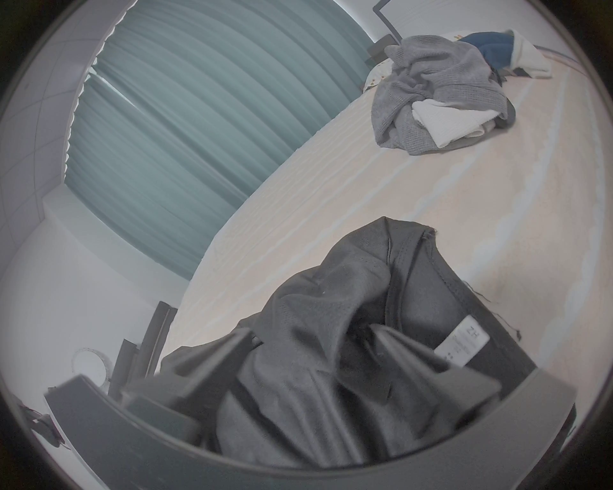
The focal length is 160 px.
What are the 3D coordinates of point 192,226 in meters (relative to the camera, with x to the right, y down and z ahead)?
(-1.232, -0.201, 1.574)

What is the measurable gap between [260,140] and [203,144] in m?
0.485

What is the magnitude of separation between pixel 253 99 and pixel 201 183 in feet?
2.756

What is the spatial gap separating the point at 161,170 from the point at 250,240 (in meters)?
1.535

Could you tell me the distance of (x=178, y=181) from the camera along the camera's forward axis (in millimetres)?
1252

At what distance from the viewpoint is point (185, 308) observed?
0.636m

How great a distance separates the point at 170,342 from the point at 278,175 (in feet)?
3.083

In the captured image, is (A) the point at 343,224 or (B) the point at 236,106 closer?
(A) the point at 343,224

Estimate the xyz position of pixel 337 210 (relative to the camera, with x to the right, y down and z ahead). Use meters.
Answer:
(0.046, -0.051, 0.240)

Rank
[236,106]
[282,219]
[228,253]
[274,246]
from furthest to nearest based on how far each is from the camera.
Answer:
[236,106]
[228,253]
[282,219]
[274,246]

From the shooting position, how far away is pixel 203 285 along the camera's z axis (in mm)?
595

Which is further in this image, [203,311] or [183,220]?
[183,220]

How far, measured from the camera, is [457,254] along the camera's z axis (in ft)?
0.317

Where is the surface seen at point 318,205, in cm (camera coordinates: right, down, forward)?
(2.2, -7.2, 29.3)

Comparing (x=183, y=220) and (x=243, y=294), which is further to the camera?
(x=183, y=220)

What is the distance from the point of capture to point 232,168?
1.265m

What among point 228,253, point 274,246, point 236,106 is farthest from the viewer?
point 236,106

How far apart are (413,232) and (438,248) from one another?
0.024 m

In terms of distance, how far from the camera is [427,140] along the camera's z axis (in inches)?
6.08

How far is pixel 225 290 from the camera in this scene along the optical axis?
0.378 m

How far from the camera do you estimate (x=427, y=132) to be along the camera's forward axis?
0.152 meters

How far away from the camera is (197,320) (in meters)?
0.409

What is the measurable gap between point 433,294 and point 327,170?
349mm
